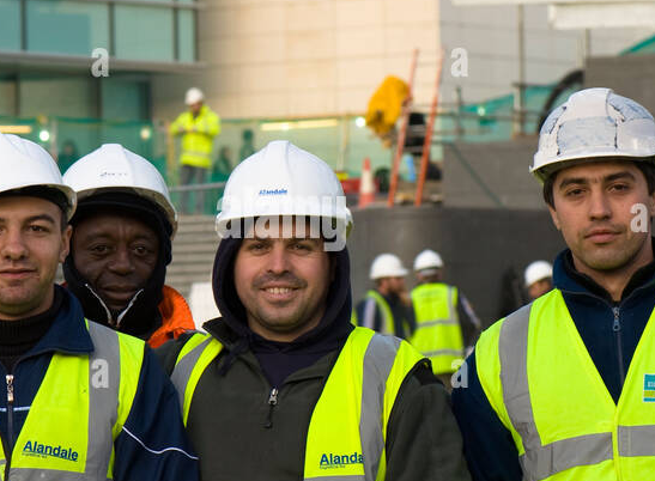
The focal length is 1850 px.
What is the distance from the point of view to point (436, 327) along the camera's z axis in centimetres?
1727

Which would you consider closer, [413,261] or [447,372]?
[447,372]

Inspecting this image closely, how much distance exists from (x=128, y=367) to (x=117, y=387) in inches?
2.4

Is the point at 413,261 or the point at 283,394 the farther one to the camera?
the point at 413,261

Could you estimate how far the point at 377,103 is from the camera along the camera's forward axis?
2600 cm

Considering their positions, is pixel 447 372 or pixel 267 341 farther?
pixel 447 372

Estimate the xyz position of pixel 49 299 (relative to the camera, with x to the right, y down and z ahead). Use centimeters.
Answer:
(-64, 14, 421)

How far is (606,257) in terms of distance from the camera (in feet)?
14.1

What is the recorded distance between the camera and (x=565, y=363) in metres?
4.26

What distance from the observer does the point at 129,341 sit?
13.8 ft

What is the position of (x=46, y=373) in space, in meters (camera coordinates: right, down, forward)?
(-0.63, 0.30, 4.10)

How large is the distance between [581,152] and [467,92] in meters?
33.9

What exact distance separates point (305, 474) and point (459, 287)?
18141 mm

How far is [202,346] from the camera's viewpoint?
4307 millimetres

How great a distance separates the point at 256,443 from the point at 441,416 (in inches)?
16.3

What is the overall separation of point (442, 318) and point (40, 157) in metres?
13.2

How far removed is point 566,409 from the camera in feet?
13.9

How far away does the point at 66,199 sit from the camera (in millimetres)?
4332

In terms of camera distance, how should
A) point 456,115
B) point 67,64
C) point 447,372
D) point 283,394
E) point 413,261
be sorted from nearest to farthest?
point 283,394 < point 447,372 < point 413,261 < point 456,115 < point 67,64

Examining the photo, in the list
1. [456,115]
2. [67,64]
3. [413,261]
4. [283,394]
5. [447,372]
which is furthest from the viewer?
[67,64]

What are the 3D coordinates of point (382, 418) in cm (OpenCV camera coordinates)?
(12, 39, 409)

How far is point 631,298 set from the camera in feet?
14.2

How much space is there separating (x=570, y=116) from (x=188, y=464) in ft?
4.03
